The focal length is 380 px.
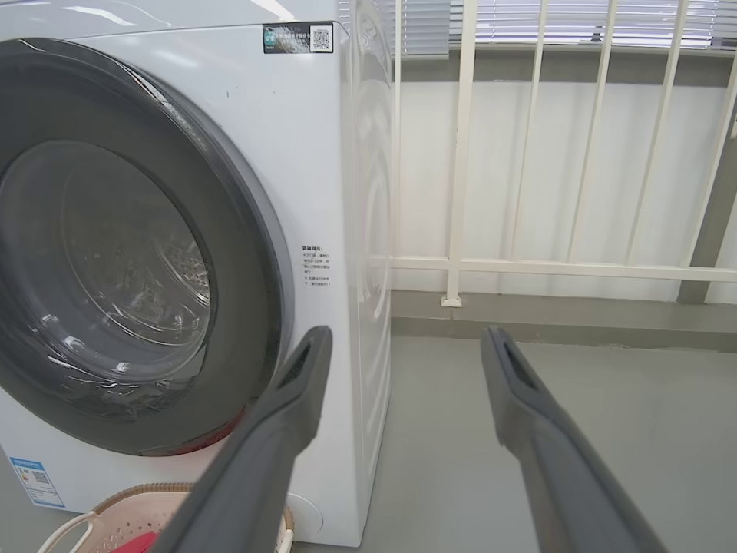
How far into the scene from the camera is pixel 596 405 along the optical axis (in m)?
0.915

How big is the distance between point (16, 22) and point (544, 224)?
139.7 cm

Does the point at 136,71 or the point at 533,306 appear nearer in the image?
the point at 136,71

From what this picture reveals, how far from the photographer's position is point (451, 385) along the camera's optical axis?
102.4 cm

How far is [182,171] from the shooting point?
0.385 metres

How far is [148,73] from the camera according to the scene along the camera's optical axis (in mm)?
398

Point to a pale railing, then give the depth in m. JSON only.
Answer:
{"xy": [594, 269], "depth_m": 1.282}

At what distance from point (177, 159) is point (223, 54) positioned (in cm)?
11.0

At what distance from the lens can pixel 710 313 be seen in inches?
49.56

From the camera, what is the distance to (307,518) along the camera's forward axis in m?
0.555

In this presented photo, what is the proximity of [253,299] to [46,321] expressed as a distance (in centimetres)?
35.3

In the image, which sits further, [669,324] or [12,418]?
[669,324]

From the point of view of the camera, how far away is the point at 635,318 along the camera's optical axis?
124.8 centimetres

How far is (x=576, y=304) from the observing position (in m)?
1.384

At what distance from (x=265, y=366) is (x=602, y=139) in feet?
4.430

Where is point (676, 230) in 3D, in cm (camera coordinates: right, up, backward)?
(111.9, 17.0, -130.2)

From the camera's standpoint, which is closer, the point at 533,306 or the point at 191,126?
the point at 191,126

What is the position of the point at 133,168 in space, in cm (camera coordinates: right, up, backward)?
(-26.6, 12.1, -45.0)
